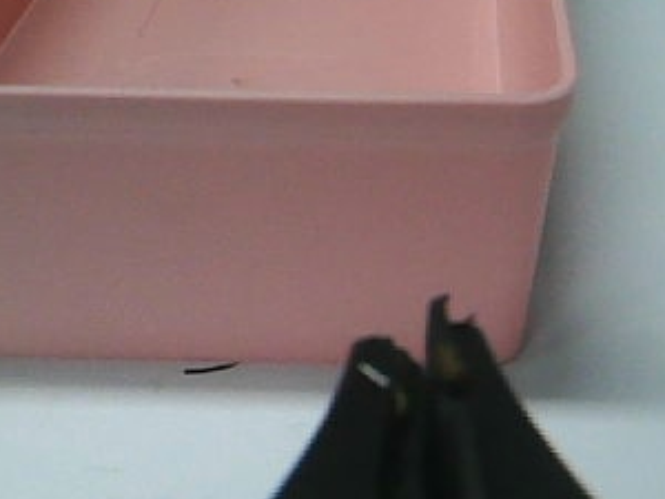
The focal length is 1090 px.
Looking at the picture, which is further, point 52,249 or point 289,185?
point 52,249

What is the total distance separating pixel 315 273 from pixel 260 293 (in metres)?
0.018

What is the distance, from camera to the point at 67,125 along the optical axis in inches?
10.79

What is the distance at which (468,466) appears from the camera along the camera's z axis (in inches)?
3.43

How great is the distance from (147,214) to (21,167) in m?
0.034

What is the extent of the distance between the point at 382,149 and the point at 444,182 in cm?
1.9

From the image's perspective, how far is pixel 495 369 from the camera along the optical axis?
10.5 centimetres

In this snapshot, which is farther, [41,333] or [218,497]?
[41,333]

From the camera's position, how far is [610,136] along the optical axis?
1.370 feet

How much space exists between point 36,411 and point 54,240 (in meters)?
0.055

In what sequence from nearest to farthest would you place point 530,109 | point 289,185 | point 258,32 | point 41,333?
point 530,109
point 289,185
point 41,333
point 258,32

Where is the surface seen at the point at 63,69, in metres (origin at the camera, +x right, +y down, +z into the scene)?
(-0.114, -0.076, 0.466)

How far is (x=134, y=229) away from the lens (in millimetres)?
297

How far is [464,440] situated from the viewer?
3.59 inches

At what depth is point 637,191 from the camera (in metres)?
0.392

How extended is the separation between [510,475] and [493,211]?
0.658 feet

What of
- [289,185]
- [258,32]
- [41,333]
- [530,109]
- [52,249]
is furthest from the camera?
[258,32]

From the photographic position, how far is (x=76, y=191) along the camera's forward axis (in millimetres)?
289

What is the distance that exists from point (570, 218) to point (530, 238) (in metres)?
0.095

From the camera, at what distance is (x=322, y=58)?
1.528 ft

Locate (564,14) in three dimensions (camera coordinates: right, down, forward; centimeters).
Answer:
(6.2, -6.3, 28.4)

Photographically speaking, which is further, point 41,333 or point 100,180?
point 41,333

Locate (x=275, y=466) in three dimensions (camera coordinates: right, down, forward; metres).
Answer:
(-0.015, 0.058, 0.308)
